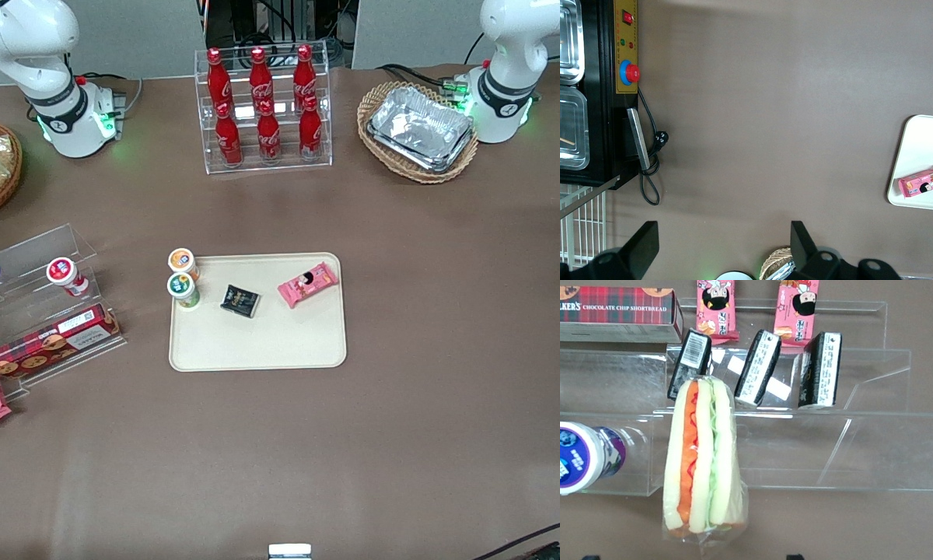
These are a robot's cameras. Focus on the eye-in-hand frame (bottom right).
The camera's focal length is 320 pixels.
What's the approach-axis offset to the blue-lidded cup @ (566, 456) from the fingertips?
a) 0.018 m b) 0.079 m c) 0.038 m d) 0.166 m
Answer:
b) 0.079 m
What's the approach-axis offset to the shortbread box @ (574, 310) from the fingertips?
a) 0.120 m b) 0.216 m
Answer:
b) 0.216 m
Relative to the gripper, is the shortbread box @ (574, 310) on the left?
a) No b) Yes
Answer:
b) Yes
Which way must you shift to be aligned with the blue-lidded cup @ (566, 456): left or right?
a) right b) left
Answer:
b) left
